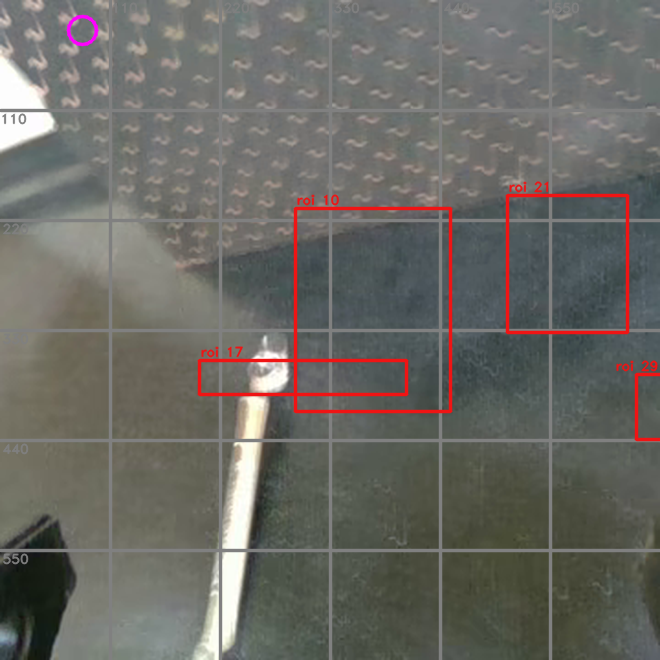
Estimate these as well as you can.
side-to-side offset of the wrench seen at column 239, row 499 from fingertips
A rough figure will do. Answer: 3 inches to the left
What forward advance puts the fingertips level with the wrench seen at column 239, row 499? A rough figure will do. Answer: 7 inches
